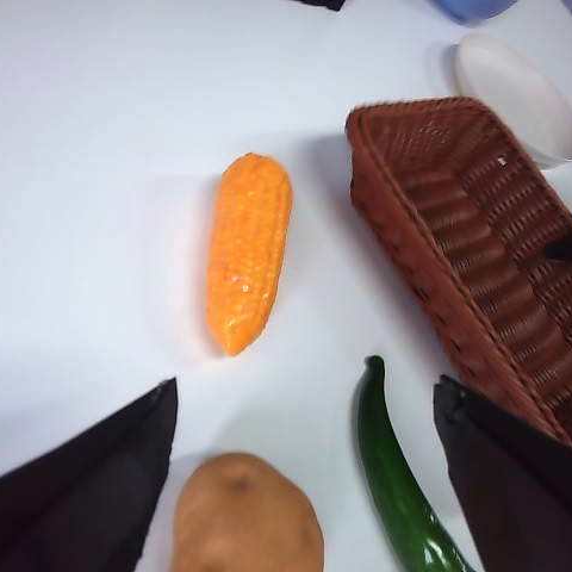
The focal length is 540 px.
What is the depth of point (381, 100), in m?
0.544
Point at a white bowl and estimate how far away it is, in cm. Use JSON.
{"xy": [518, 97], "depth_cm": 69.5}
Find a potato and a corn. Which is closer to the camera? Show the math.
Potato: at (248, 518), depth ≈ 21.0 cm
Corn: at (248, 250), depth ≈ 30.5 cm
Depths: 21.0 < 30.5
Closer to the camera: potato
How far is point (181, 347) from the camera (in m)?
0.312
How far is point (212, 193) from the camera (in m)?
0.378
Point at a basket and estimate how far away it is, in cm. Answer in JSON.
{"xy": [477, 274], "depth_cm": 43.6}
